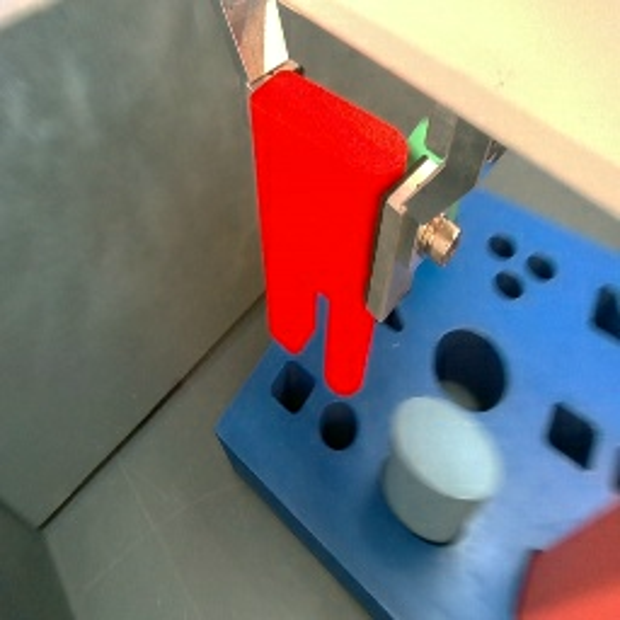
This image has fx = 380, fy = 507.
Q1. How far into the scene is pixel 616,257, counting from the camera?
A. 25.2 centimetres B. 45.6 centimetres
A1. A

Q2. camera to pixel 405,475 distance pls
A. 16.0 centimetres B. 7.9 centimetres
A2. A

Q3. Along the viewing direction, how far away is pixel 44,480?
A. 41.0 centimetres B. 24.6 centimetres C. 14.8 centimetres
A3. B

